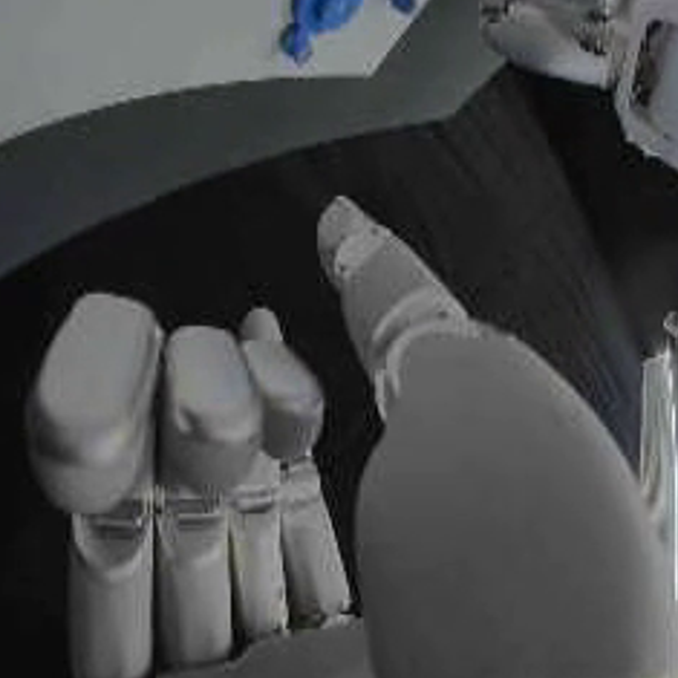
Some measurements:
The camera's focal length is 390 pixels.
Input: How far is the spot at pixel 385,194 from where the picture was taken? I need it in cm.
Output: approx. 109.0 cm
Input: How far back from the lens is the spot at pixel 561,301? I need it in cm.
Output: approx. 167.4 cm
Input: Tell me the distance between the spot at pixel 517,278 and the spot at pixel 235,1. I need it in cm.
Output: approx. 146.2 cm
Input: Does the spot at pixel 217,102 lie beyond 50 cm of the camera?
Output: no
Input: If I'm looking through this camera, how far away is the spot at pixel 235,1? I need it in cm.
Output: approx. 20.6 cm
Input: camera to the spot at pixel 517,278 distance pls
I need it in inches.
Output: approx. 57.0 in
